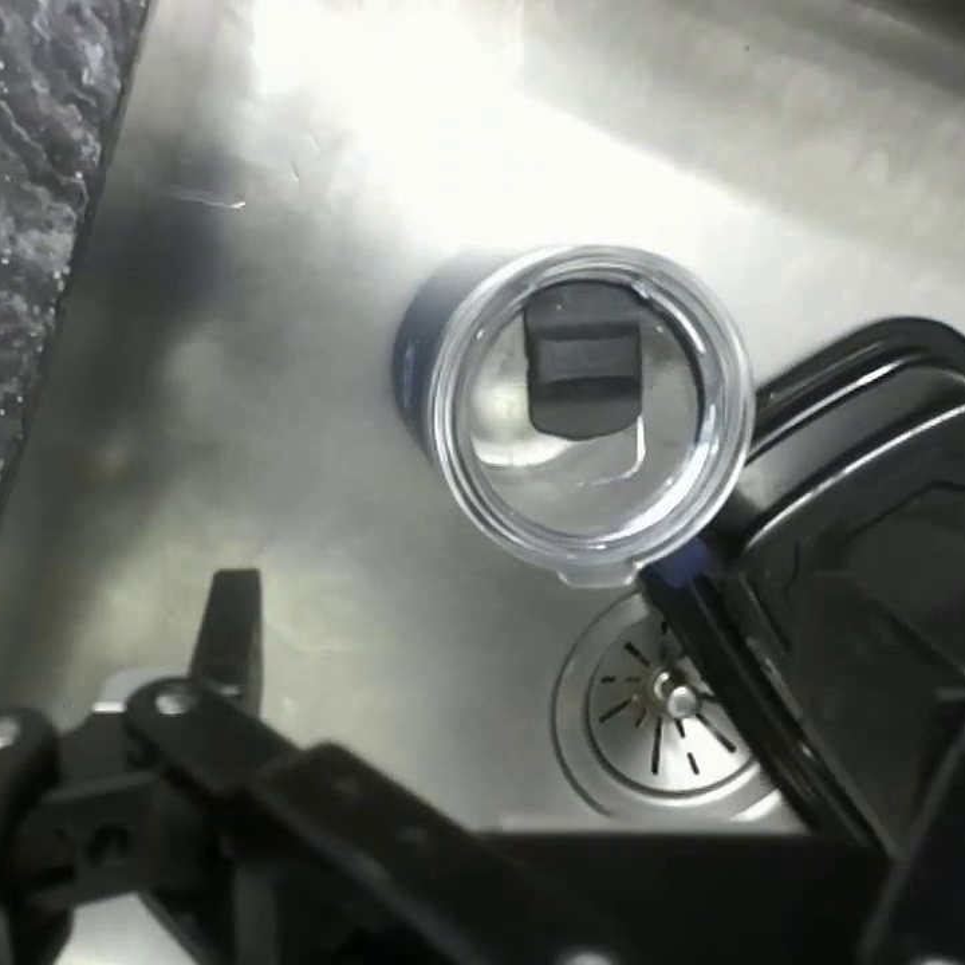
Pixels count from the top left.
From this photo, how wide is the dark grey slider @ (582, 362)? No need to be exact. 3 cm.
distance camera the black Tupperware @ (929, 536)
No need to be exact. 34 cm.
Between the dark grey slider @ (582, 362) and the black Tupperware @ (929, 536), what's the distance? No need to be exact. 17 cm.
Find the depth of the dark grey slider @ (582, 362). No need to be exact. 27 cm.
